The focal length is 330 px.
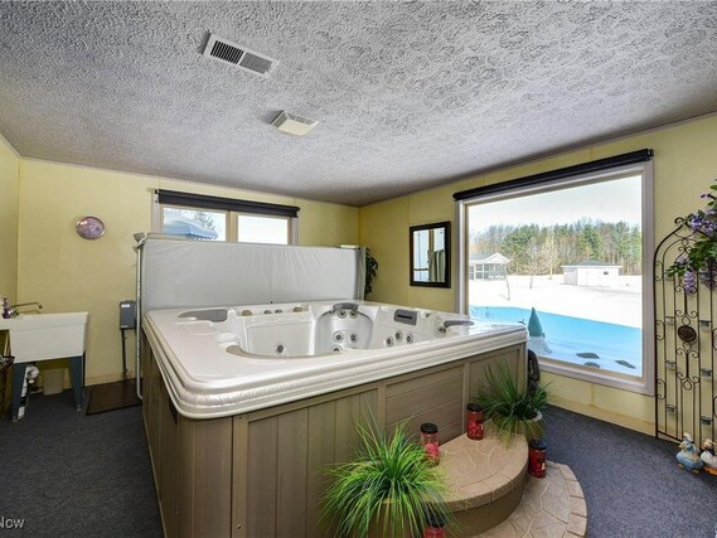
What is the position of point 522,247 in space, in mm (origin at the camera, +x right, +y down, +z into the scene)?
(1574, -206, 3210)

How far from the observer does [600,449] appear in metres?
2.11

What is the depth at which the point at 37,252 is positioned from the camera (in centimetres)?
298

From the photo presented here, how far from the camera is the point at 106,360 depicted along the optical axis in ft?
10.6

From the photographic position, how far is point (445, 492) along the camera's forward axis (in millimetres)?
1291

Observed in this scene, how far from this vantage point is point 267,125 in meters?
2.33

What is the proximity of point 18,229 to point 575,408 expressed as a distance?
491 centimetres

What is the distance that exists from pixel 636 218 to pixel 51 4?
3.53 meters

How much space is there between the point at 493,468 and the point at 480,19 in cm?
193

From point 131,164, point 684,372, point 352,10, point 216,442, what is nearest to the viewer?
point 216,442

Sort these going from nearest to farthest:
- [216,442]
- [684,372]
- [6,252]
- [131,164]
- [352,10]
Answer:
[216,442]
[352,10]
[684,372]
[6,252]
[131,164]

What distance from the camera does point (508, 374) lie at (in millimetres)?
1950

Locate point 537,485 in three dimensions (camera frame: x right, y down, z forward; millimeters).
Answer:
(892, 1081, 1666)

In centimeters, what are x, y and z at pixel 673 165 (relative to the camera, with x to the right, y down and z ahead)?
(213, -70, 226)

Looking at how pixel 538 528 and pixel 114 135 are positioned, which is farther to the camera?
pixel 114 135

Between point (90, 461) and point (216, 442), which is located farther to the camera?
point (90, 461)

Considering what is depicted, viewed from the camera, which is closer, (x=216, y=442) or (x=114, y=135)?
(x=216, y=442)

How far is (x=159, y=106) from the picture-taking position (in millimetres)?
2056

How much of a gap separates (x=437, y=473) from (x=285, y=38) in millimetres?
1943

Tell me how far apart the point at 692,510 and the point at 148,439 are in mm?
2996

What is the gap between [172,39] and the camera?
1494 millimetres

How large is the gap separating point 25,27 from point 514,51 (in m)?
2.16

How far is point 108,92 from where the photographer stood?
1898mm
